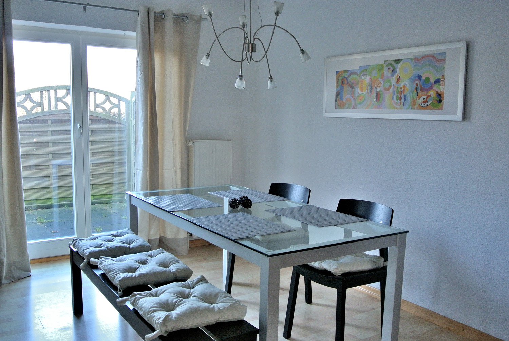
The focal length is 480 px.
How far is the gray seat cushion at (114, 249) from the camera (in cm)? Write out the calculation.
Edges: (79, 267), (151, 247)
Physical size ≈ 45.3 cm
Size in the image = √((151 - 79)² + (267 - 247)²) = 75 px
Depth = focal length · physical size / size in the image = 480 · 45.3 / 75 = 289.9 cm
